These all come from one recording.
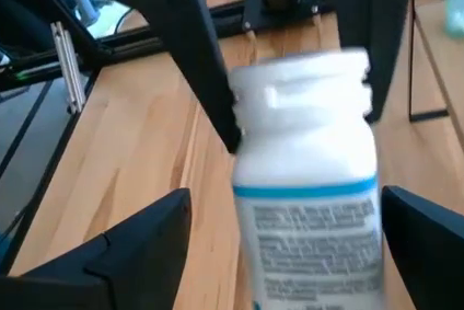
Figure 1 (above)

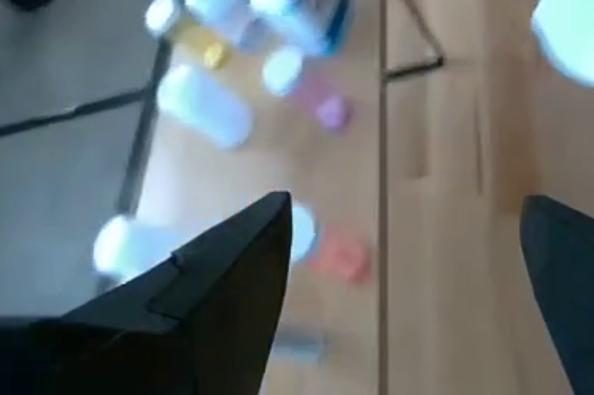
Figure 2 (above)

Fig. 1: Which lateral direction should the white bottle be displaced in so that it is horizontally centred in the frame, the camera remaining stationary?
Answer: left
